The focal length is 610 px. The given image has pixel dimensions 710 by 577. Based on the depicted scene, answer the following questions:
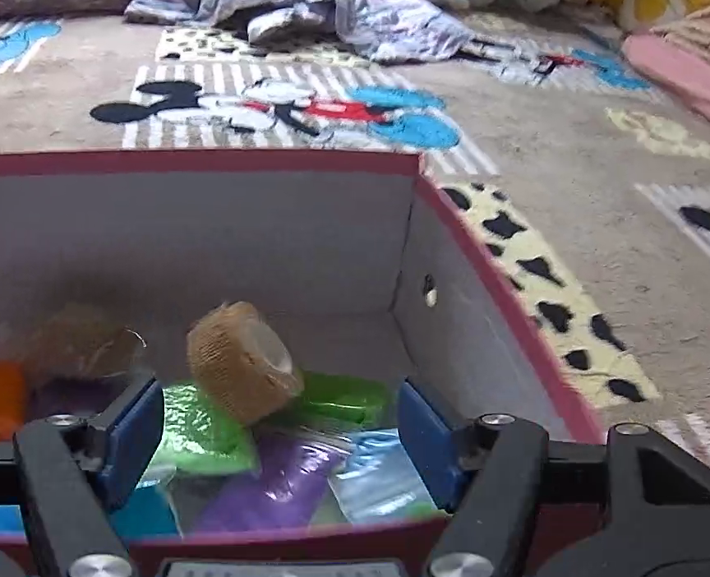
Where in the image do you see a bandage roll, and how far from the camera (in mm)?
(242,358), 239 mm

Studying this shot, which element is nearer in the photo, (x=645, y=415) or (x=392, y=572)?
(x=392, y=572)

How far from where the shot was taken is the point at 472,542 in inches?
2.78

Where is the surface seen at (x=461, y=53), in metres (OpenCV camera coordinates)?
(0.172, -0.359, 0.896)

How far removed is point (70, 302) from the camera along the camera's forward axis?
30.4cm

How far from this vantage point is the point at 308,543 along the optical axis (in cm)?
12.8

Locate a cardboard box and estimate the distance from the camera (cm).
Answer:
(156, 221), 29.0 cm

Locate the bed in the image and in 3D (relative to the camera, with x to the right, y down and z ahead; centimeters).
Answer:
(534, 122), at (21.3, -18.9, 67.9)

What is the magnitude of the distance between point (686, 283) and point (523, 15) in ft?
3.259

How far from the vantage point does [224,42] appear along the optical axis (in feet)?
2.635

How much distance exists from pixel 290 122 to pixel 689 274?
399 millimetres

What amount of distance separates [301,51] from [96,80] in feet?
0.939

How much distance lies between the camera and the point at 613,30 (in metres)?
1.280

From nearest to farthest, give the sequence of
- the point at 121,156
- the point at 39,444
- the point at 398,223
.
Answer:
the point at 39,444, the point at 121,156, the point at 398,223

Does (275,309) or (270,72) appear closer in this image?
(275,309)

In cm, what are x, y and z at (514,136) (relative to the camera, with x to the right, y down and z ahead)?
(17.4, -16.1, 63.5)

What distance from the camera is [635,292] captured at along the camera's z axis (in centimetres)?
42.5

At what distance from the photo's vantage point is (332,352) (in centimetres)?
32.9

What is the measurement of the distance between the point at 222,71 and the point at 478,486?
69.7cm

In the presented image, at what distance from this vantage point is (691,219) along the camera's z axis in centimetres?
53.9
